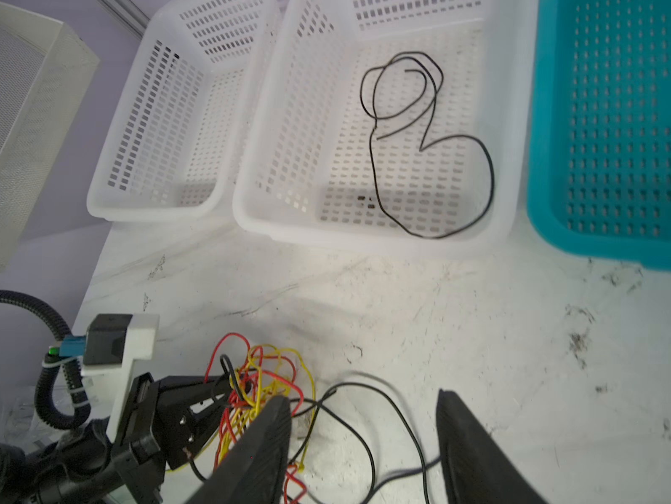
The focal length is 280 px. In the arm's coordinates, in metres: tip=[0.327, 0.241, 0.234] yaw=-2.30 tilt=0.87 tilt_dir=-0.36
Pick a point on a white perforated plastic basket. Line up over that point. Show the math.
White perforated plastic basket: at (304, 197)
Where the gripper would land: (440, 366)
Error right in the picture ~ -0.149 m
Error up in the picture ~ 0.189 m
Picture right, in the arm's axes = (cos(yaw), sin(yaw)) = (cos(-2.30), sin(-2.30)) = (-0.666, -0.746)
Picture up, in the arm's axes = (-sin(yaw), cos(yaw)) = (0.746, -0.666)
Move = error right * picture right + error up * picture up = -0.149 * (-0.666, -0.746) + 0.189 * (0.746, -0.666) = (0.240, -0.015) m
Target = tip + move = (0.327, 0.241) + (0.240, -0.015) = (0.567, 0.226) m
Distance to move = sqrt(0.240**2 + (-0.015)**2) = 0.240 m
Already lined up (within 0.02 m)? 0.240 >= 0.02, so no
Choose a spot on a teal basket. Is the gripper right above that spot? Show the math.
Teal basket: at (649, 135)
Where the gripper would land: (440, 366)
Error right in the picture ~ 0.210 m
Error up in the picture ~ 0.191 m
Picture right, in the arm's axes = (cos(yaw), sin(yaw)) = (cos(-2.30), sin(-2.30)) = (-0.666, -0.746)
Picture up, in the arm's axes = (-sin(yaw), cos(yaw)) = (0.746, -0.666)
Move = error right * picture right + error up * picture up = 0.210 * (-0.666, -0.746) + 0.191 * (0.746, -0.666) = (0.003, -0.284) m
Target = tip + move = (0.327, 0.241) + (0.003, -0.284) = (0.330, -0.043) m
Distance to move = sqrt(0.003**2 + (-0.284)**2) = 0.284 m
Lined up (within 0.02 m)? 0.284 >= 0.02, so no
